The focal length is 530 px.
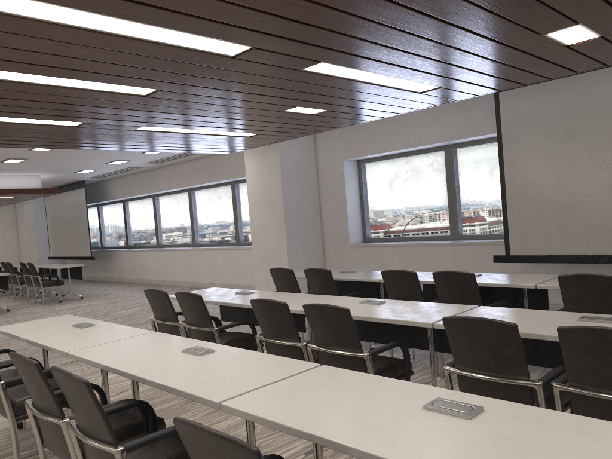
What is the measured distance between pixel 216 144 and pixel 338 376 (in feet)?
16.6

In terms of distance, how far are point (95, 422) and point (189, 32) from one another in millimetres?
1916

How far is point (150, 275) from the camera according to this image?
543 inches

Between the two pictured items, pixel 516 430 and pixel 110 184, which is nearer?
pixel 516 430

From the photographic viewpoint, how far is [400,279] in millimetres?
4598

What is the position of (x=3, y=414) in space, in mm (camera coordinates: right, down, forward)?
(-1840, 1123, 3222)

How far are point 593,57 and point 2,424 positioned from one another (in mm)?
5370

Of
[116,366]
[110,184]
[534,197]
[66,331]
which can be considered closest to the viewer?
[116,366]

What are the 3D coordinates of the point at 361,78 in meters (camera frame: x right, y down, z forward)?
(0.43, -1.15, 4.04)

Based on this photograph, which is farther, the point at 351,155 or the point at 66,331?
the point at 351,155

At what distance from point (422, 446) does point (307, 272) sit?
3.90 meters

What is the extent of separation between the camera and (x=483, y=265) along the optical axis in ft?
23.7

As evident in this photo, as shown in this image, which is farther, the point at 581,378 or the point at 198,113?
the point at 198,113

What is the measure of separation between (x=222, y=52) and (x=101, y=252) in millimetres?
13936

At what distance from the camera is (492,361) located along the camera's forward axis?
8.14 ft

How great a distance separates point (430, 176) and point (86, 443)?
22.6 feet

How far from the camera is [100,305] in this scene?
34.8 feet

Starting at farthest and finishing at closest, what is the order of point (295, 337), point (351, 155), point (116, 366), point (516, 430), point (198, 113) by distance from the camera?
1. point (351, 155)
2. point (198, 113)
3. point (295, 337)
4. point (116, 366)
5. point (516, 430)

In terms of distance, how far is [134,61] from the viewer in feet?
10.4

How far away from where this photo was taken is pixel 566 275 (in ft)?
11.8

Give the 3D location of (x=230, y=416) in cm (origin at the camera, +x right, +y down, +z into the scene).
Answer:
(-57, 141, 401)

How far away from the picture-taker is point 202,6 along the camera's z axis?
2439 mm

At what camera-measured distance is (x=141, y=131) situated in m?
5.47
